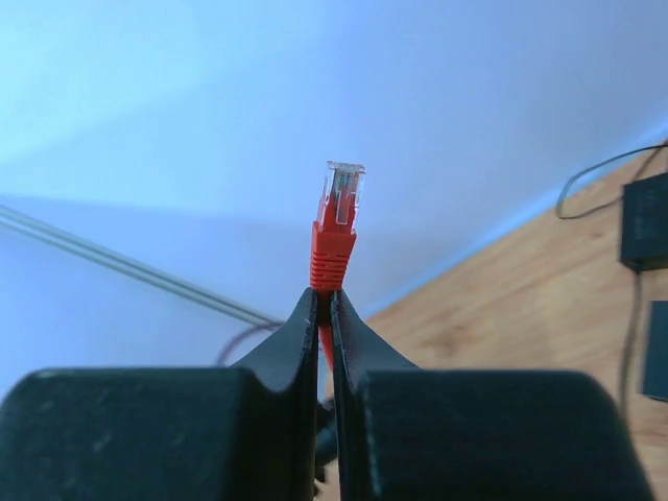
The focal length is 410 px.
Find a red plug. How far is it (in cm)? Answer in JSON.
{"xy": [332, 240], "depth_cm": 12.9}
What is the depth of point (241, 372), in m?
0.035
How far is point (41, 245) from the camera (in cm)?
87.9
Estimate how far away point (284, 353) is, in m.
0.089
